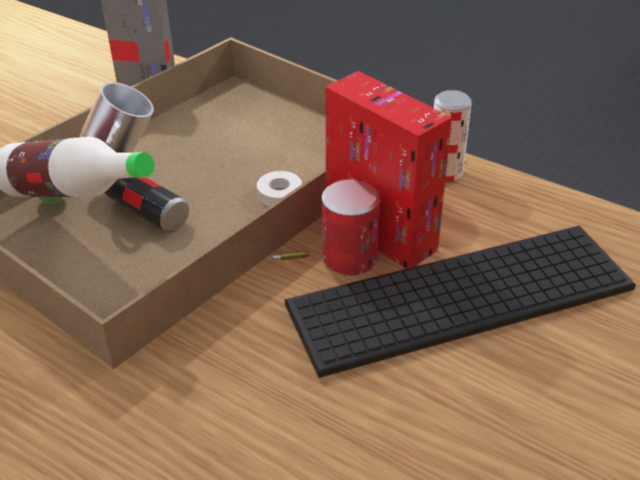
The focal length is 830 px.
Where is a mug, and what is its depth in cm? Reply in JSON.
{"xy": [116, 121], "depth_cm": 114.4}
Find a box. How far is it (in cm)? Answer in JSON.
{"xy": [390, 160], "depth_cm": 103.2}
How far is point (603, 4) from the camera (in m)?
3.908
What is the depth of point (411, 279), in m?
1.072
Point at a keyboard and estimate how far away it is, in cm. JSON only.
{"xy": [452, 299], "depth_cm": 104.5}
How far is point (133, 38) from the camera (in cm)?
137.5
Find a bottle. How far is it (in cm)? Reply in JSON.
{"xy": [67, 168], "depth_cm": 102.5}
